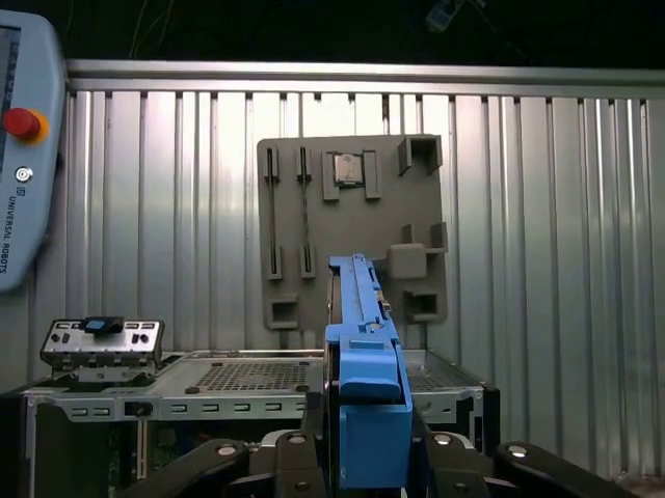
**Question:** Distance from camera to the red button @ x=20, y=123: does it exceed 90 cm?
A: No B: Yes
**Answer:** A: No

**Question:** the depth at pixel x=422, y=342?
A: 21.6 cm B: 47.1 cm
**Answer:** B: 47.1 cm

**Question:** dist the red button @ x=20, y=123 to the pale grey teach pendant @ x=20, y=177?
A: 5.4 cm B: 2.8 cm C: 1.4 cm D: 10.5 cm
**Answer:** A: 5.4 cm

**Question:** How far away does the pale grey teach pendant @ x=20, y=177 sit from the point where this was shot?
A: 41.9 cm B: 90.7 cm C: 19.3 cm D: 196.4 cm
**Answer:** A: 41.9 cm

**Question:** Estimate depth: pixel x=204, y=63.
A: 166.0 cm B: 109.2 cm C: 71.8 cm D: 47.3 cm
**Answer:** D: 47.3 cm

**Question:** Say whether pixel x=163, y=274 sits closer to the lens than pixel x=109, y=388 does.
A: No B: Yes
**Answer:** A: No

**Question:** 20 cm: is pixel x=204, y=474 farther than that from the camera?
A: Yes B: No
**Answer:** B: No

**Question:** What's the camera's distance to pixel x=59, y=48?
A: 22.0 cm B: 11.0 cm C: 44.0 cm D: 87.9 cm
**Answer:** C: 44.0 cm

